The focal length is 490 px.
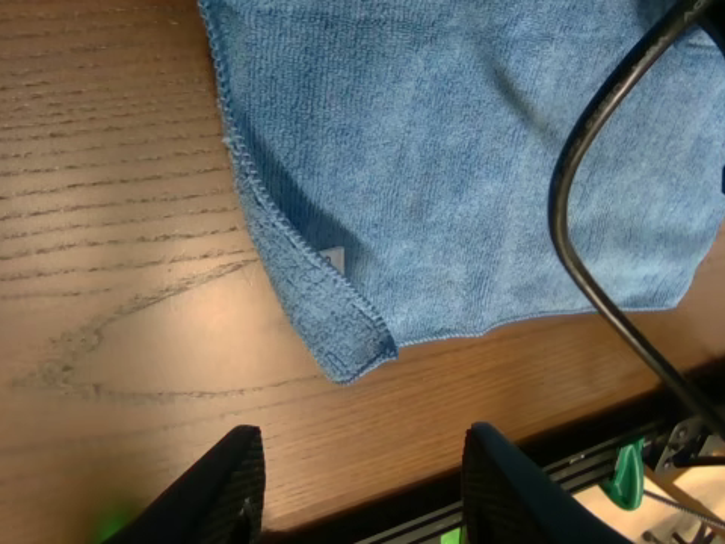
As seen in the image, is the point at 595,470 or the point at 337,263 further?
the point at 595,470

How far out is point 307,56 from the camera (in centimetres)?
16.6

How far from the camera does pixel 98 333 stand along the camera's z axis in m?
0.19

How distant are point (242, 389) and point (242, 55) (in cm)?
14.7

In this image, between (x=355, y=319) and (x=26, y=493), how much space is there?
0.571 ft

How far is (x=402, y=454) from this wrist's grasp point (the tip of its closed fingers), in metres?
0.23

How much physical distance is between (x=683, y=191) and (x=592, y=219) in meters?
0.06

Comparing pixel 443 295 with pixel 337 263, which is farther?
pixel 443 295

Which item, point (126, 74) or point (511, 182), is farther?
point (511, 182)

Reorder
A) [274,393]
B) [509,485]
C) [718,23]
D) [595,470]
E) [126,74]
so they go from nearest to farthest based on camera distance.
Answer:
[509,485] → [126,74] → [718,23] → [274,393] → [595,470]

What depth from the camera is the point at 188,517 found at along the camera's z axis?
0.06m

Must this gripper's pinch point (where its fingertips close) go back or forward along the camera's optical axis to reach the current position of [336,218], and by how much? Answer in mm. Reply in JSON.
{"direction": "forward", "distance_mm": 105}

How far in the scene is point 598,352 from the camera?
12.83 inches

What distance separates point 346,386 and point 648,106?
0.653ft

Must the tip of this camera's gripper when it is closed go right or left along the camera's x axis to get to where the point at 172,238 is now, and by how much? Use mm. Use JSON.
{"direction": "left", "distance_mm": 68}

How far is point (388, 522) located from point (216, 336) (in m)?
0.19

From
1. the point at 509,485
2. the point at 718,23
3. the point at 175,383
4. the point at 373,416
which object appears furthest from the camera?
the point at 373,416

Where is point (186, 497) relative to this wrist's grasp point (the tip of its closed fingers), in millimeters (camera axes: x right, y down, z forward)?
(-21, -4, -30)

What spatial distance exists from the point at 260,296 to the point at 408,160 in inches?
3.31

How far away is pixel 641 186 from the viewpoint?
0.839ft

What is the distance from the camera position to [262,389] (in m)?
0.24

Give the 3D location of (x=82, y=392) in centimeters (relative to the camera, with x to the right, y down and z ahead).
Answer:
(-11.7, 5.0, 20.2)

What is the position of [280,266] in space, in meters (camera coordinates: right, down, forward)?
(-0.029, -0.002, 0.174)

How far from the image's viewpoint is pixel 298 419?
0.838 feet

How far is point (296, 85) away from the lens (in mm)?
169

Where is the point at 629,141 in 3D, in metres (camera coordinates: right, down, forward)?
(0.128, -0.063, 0.237)

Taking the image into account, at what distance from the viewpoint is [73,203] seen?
0.16m
